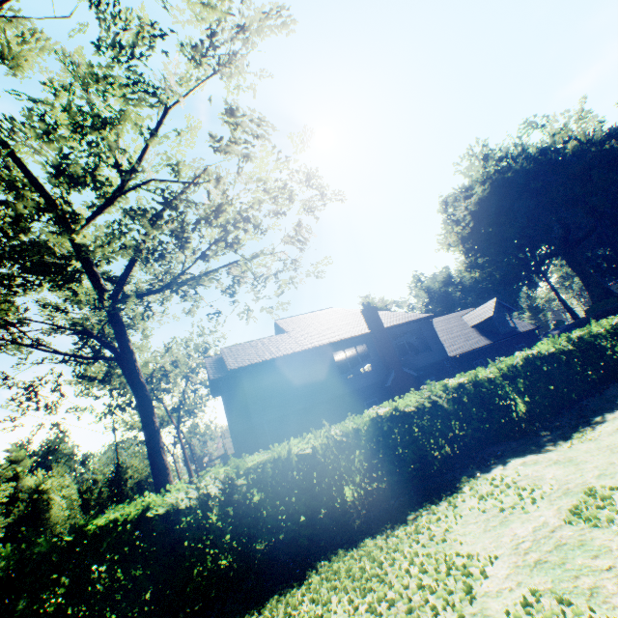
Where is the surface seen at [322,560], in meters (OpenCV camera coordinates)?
(0.28, 5.37, 6.60)

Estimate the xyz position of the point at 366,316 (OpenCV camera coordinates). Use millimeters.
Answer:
(4181, 527, 22484)

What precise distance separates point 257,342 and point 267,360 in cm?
338

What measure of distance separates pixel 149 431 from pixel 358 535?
6593 millimetres

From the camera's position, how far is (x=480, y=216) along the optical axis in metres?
43.3

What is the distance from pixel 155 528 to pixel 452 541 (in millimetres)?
6438

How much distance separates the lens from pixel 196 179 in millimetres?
9289

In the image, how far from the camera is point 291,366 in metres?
19.9

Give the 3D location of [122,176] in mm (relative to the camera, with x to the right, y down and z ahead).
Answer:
(-4819, -3424, 7969)

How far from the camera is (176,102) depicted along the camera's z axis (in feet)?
24.6

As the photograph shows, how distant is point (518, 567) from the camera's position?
424cm

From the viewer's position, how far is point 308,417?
1888 cm

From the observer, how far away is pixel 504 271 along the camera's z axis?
171 feet

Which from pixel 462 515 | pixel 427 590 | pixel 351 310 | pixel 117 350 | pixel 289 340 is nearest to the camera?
pixel 427 590

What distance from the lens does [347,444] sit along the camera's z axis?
8.95 metres

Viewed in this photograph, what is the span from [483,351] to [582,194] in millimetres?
29977

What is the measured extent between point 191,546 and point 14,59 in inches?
458

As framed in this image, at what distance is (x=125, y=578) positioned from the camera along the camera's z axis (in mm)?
6938

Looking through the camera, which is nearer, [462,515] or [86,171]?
[462,515]

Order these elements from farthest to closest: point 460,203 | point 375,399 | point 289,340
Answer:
point 460,203 → point 289,340 → point 375,399

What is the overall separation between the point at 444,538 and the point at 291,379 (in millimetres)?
14455

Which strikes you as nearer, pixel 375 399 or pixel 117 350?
pixel 117 350

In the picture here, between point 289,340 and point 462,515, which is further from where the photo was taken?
point 289,340
